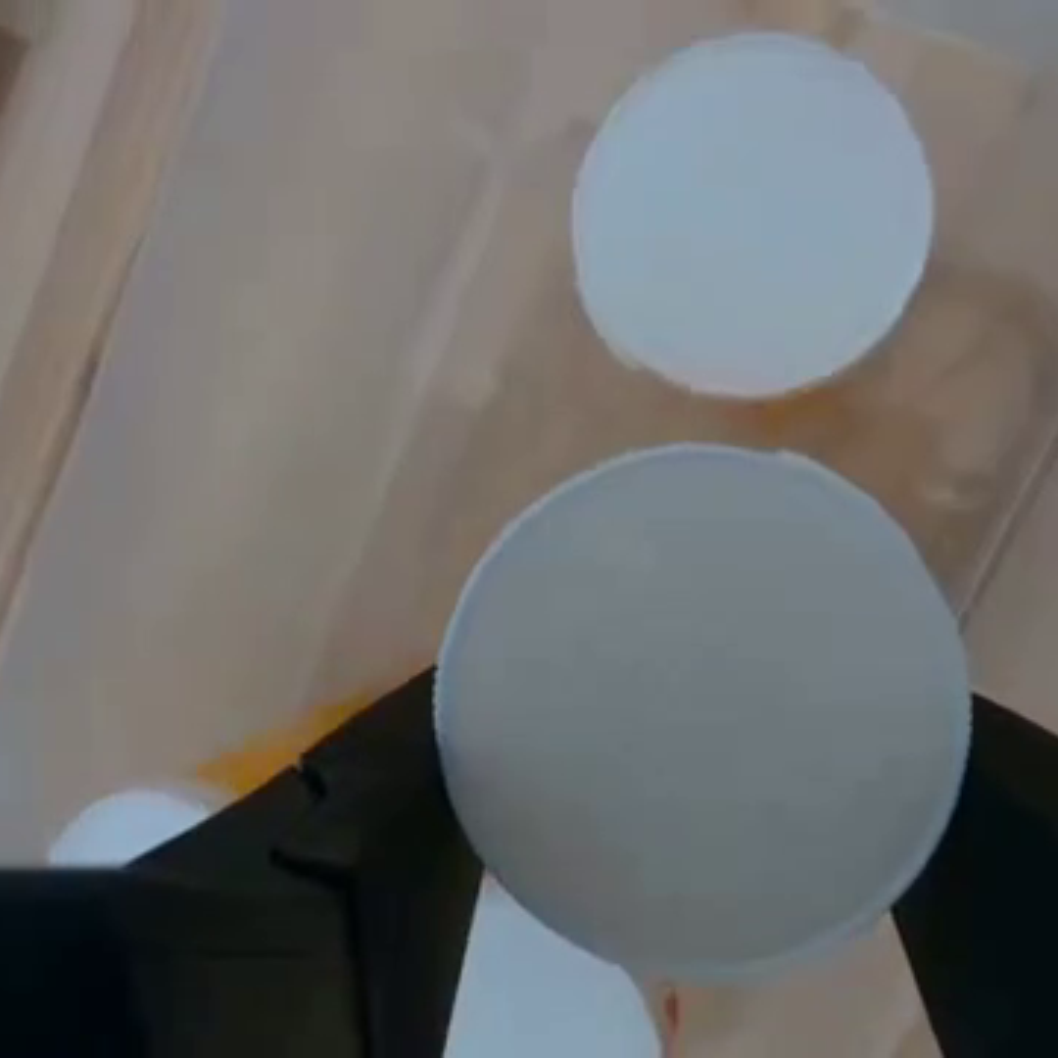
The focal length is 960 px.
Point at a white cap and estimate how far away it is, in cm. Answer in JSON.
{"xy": [703, 686], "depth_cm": 8.1}
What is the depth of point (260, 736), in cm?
21.4
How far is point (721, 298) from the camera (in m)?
0.12
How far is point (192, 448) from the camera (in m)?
0.21
